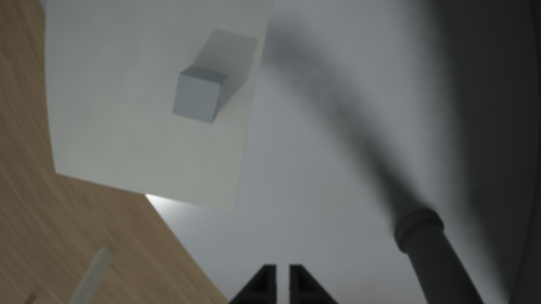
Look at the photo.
the cube at (200, 94) camera distance = 32.6 cm
depth of the point at (511, 59) = 33.4 cm
est. distance the point at (511, 59) to the cube at (200, 94) = 44.2 cm
the point at (177, 158) to the point at (151, 63) depth separation = 5.9 cm
the point at (354, 76) distance to camera = 36.3 cm
d(the point at (59, 182), the point at (177, 158)) = 163.7 cm
3D distance between the point at (151, 63) and the point at (172, 137) = 10.5 cm
camera distance difference the point at (59, 182) vs the point at (172, 137) = 114.4 cm
